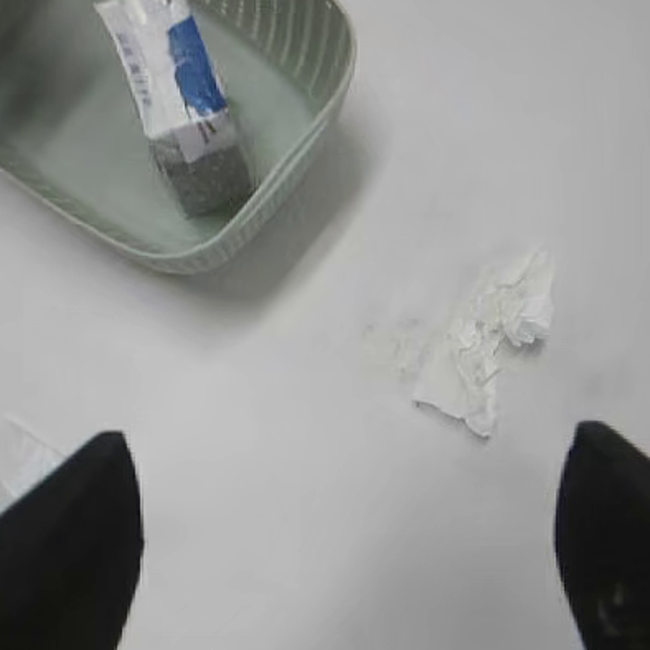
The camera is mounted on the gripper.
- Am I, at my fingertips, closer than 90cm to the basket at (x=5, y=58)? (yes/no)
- Yes
